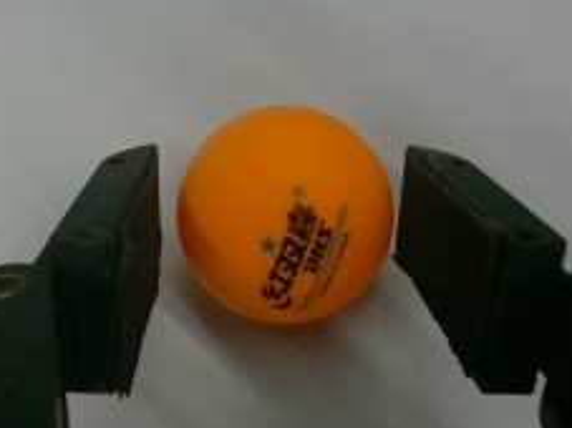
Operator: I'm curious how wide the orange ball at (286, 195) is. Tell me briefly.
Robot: The estimated width of the orange ball at (286, 195) is 0.032 meters.
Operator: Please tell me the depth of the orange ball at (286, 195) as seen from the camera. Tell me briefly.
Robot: The z-distance from the camera to the orange ball at (286, 195) is 0.073 meters.
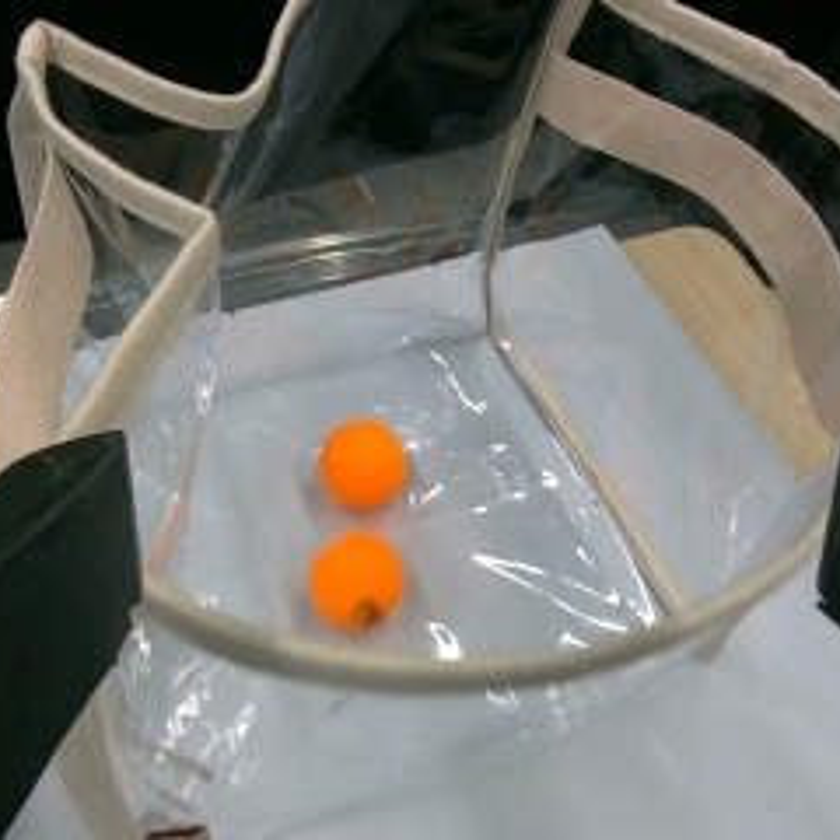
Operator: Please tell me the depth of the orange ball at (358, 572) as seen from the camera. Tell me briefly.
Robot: The z-distance from the camera to the orange ball at (358, 572) is 0.307 meters.
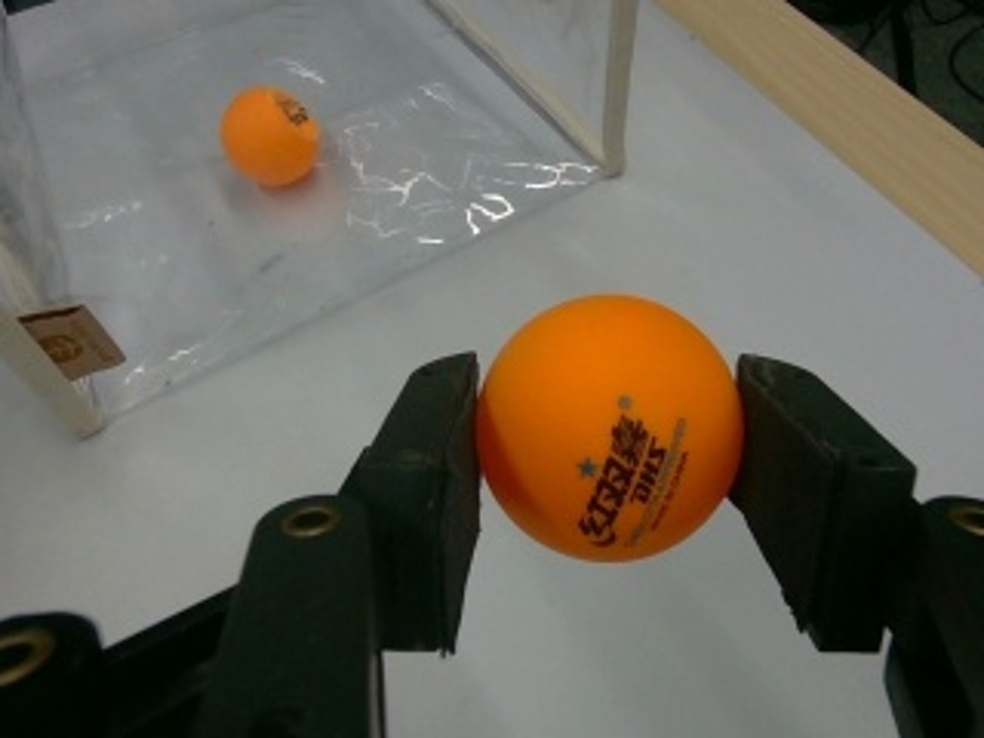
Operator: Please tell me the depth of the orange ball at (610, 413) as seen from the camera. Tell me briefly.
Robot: The z-distance from the camera to the orange ball at (610, 413) is 0.072 meters.
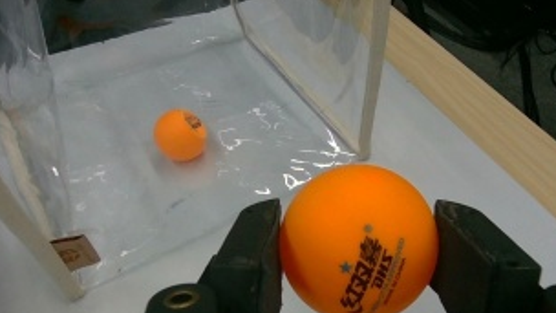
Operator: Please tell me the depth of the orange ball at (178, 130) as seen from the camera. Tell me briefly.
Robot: The z-distance from the camera to the orange ball at (178, 130) is 0.304 meters.
